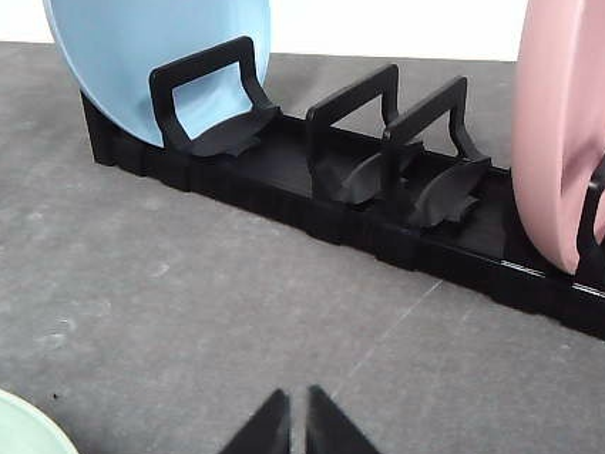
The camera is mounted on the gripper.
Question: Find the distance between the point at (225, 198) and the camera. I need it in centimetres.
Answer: about 42.8 centimetres

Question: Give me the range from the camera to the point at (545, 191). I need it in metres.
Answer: about 0.260 metres

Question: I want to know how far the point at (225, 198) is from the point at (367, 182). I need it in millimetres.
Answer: about 97 millimetres

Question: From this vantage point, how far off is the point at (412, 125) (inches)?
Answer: about 14.3 inches

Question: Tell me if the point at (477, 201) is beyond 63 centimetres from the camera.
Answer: no

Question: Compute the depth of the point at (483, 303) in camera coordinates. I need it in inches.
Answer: about 13.3 inches

